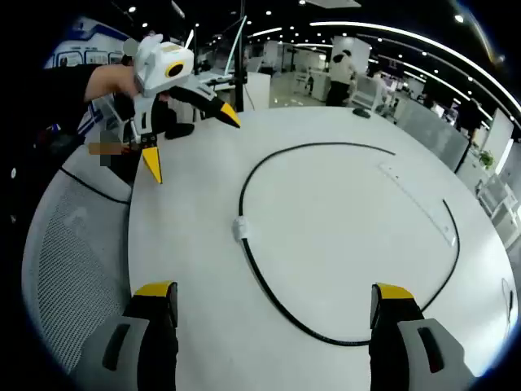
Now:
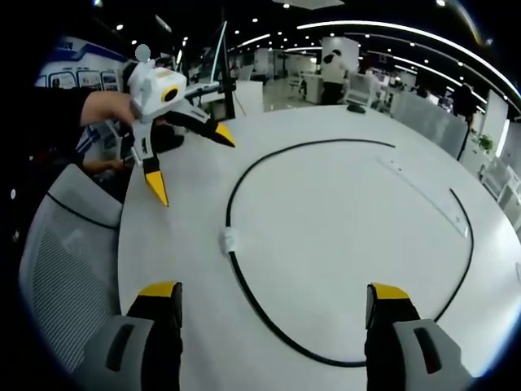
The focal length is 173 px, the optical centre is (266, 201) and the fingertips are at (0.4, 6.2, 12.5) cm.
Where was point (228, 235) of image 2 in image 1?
[241, 223]
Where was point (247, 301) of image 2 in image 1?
[258, 284]
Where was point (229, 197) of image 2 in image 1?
[241, 188]
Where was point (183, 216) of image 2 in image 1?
[194, 203]
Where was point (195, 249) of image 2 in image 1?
[209, 236]
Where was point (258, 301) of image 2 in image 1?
[268, 285]
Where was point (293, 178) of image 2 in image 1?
[301, 174]
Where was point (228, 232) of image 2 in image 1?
[241, 221]
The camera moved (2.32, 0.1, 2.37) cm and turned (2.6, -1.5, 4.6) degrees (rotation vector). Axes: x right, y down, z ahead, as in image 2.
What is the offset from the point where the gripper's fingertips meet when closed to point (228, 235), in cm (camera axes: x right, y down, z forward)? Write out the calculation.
Match in image 1: (241, 223)
Lens distortion: small
Without the rotation = (241, 223) rotated by (-2.6, 1.5, -4.6) degrees = (248, 233)
Parallax in x = 248 - 228 = 20 px
Pixels from centre = 248 - 266 = -18 px
Depth = (focal length * move right - pixels from centre * move ahead) / parallax = (173 * 2.32 - (-18) * 2.37) / 20 = (401.36 - (-42.66)) / 20 = 444.02 / 20 = 22.2 cm
Right of the camera = (x - centre x) * depth / focal length = (228 - 266) * 22.2 / 173 = -4.9 cm
Down from the camera = (y - centre y) * depth / focal length = (235 - 201) * 22.2 / 173 = 4.4 cm
Offset = (right, down, depth) - fingertips = (-4.9, 4.4, 22.2) - (0.4, 6.2, 12.5) = (-5.3, -1.8, 9.7) cm
Would the fingertips close on that exact spot? no
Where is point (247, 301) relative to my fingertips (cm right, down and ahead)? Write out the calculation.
Match in image 1: (258, 284)
Lens distortion: large, but it has little effect on this depth
Without the rotation = (258, 284) rotated by (-2.6, 1.5, -4.6) degrees = (270, 294)
Parallax in x = 270 - 247 = 23 px
Pixels from centre = 270 - 266 = 4 px
Depth = (focal length * move right - pixels from centre * move ahead) / parallax = (173 * 2.32 - 4 * 2.37) / 23 = (401.36 - 9.48) / 23 = 391.88 / 23 = 17.0 cm
Right of the camera ≈ -2.1 cm
Down from the camera ≈ 11.2 cm
Offset = (right, down, depth) - fingertips = (-2.1, 11.2, 17.0) - (0.4, 6.2, 12.5) = (-2.5, 5.0, 4.5) cm
Would the fingertips close on that exact spot? no
